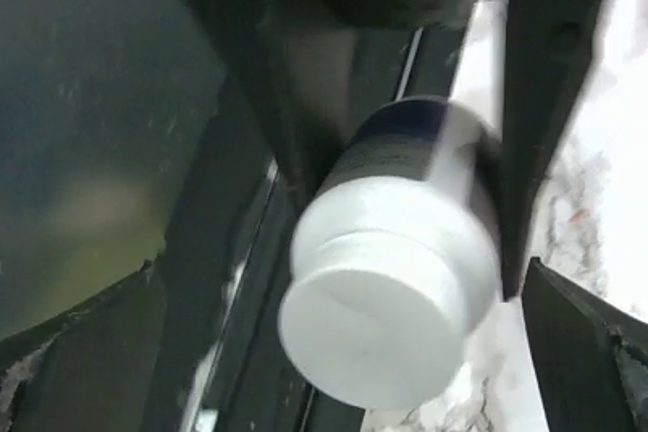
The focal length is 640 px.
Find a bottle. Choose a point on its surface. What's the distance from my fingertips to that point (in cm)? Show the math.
Where the fingertips would meet: pixel (341, 286), depth ≈ 14.9 cm
Bottle: pixel (398, 235), depth ≈ 13.2 cm
Forward = object depth − fingertip depth = 13.2 − 14.9 = -1.7 cm
Right of the fingertips ≈ 1.2 cm
Down from the fingertips ≈ -1.3 cm
Straight-line distance = √(forward² + right² + down²) = √((-1.7)² + 1.2² + (-1.3)²) = 2.5 cm
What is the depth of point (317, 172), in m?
0.174
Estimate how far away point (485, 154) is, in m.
0.173
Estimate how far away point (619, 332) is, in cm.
10.1
